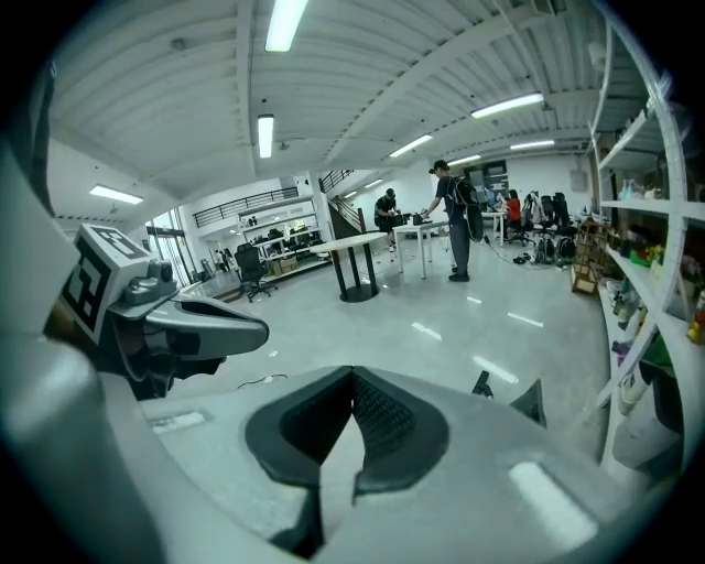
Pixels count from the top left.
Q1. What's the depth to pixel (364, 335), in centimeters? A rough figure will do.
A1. 145 cm.

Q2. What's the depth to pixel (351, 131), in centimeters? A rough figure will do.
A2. 254 cm.

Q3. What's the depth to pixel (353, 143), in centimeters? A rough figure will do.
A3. 313 cm.

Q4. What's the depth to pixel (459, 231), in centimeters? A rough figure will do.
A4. 181 cm.

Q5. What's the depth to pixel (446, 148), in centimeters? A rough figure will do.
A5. 379 cm.

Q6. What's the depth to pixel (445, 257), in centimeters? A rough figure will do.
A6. 307 cm.

